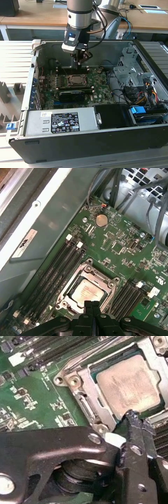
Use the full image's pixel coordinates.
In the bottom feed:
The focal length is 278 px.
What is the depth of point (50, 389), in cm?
22.3
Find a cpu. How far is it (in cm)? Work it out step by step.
Position in the image: (128, 386)
Edge pixels: (106, 399), (155, 375)
Apparent span = √((155 − 106)² + (399 − 375)²) = 55 px
Real span ≈ 4.2 cm
Distance from the camera = focal length × real span / apparent span = 278 × 4.2 / 55 = 21.2 cm
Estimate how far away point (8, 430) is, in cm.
23.5
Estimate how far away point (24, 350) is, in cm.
19.9
